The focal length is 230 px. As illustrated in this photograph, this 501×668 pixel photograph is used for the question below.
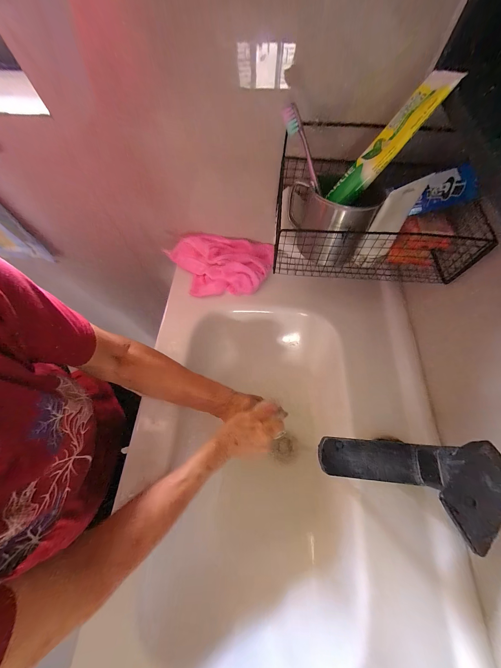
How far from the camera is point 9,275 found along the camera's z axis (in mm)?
211

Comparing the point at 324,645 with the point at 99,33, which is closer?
the point at 99,33

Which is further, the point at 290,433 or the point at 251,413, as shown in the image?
the point at 290,433

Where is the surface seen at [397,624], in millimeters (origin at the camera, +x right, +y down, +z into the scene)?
(192, 379, 297)

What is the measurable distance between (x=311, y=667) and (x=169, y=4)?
2.106 feet

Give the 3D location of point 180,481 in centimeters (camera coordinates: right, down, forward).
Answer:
(-9.6, 20.0, 30.9)

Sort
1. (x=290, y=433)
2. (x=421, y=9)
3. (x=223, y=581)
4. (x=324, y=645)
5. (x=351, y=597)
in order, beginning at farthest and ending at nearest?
(x=290, y=433) → (x=223, y=581) → (x=351, y=597) → (x=324, y=645) → (x=421, y=9)

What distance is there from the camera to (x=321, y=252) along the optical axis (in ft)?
1.04

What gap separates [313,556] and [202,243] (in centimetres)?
59.4

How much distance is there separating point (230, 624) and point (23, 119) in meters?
0.80

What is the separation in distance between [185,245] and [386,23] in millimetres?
390

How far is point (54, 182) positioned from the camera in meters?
0.44

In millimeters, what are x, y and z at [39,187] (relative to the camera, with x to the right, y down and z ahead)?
(-413, -287, 444)

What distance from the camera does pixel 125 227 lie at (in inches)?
20.52

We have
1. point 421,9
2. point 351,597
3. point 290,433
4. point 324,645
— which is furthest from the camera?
point 290,433

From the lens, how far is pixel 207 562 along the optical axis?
1.215 feet

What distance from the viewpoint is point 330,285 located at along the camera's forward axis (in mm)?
440

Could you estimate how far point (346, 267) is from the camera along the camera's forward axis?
0.34m

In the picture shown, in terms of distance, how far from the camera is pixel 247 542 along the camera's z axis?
0.39m

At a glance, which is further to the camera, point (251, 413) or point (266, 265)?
point (266, 265)

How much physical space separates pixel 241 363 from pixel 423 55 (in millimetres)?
527

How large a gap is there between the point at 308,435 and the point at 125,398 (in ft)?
1.55

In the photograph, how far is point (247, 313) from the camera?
19.26 inches
